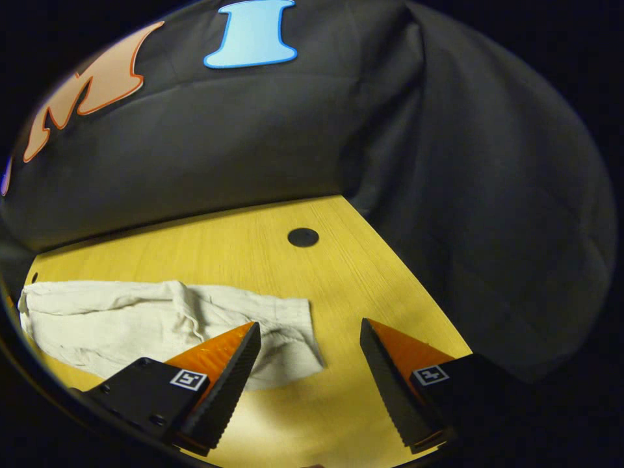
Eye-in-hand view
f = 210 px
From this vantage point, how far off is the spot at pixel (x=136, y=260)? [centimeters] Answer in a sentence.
The depth of the spot at pixel (x=136, y=260) is 29.2 cm.
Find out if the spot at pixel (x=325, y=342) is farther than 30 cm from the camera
No
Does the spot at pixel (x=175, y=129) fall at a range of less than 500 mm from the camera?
Yes
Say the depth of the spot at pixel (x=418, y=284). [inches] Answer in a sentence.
The camera is separated from the spot at pixel (x=418, y=284) by 11.0 in.
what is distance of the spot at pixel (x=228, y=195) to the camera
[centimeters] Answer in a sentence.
The distance between the lens and the spot at pixel (x=228, y=195) is 38.6 cm.
